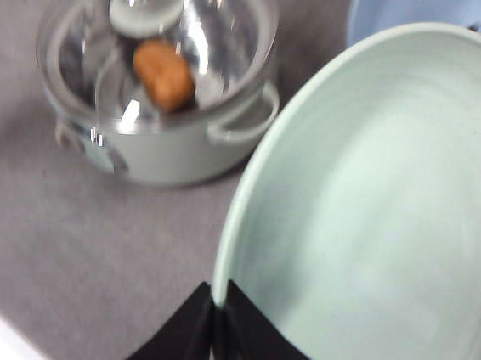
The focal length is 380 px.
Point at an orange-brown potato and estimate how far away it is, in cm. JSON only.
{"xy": [162, 71], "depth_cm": 40.8}
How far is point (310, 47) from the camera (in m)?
0.523
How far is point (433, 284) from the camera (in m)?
0.181
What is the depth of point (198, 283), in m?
0.407
